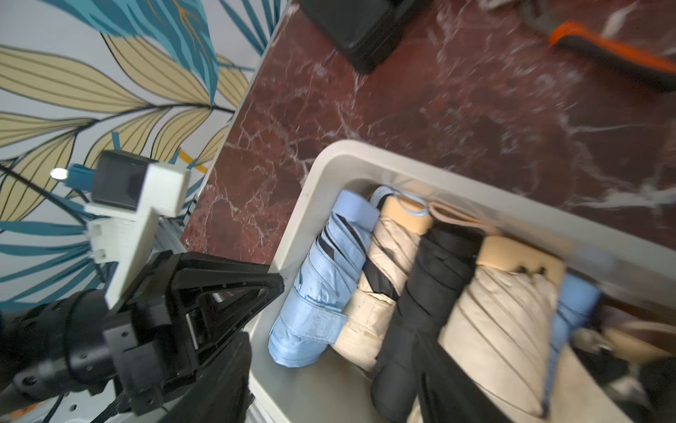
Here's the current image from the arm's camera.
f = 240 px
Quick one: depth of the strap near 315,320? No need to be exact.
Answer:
The camera is 21 cm from the strap near 315,320.
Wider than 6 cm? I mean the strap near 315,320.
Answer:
No.
